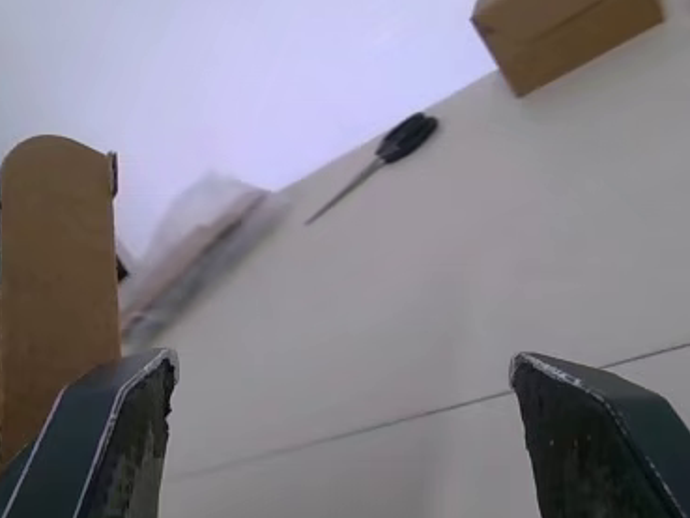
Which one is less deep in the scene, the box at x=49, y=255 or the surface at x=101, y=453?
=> surface at x=101, y=453
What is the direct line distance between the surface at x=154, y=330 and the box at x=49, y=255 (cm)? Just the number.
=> 54.0
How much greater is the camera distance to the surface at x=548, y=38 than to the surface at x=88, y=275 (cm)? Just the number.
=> 40.7
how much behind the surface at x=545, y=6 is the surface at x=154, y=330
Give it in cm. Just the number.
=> 12.2
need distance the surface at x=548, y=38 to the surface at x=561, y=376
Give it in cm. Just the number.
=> 46.9
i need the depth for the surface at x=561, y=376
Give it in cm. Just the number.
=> 8.7
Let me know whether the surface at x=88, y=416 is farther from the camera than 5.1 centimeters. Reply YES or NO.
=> YES
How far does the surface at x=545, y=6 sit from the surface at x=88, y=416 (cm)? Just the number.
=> 49.5
